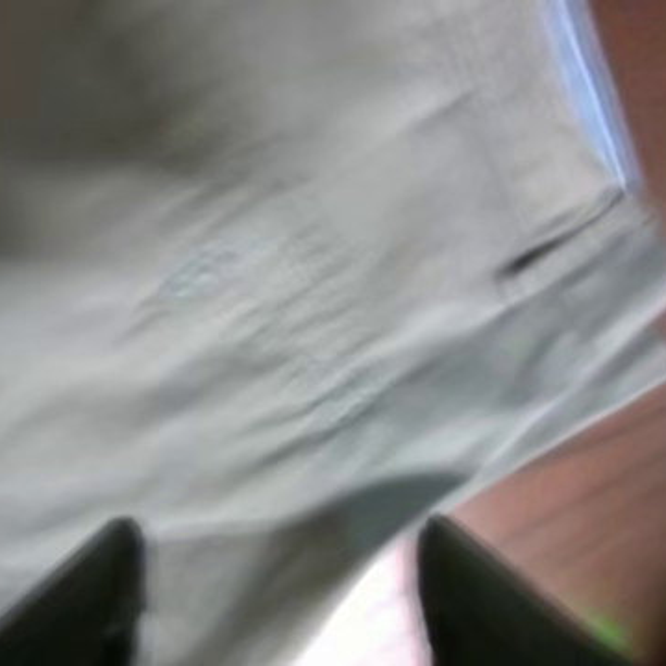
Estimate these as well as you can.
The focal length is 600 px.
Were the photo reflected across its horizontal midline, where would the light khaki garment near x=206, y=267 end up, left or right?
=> left
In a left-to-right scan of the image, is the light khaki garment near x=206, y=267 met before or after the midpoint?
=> before
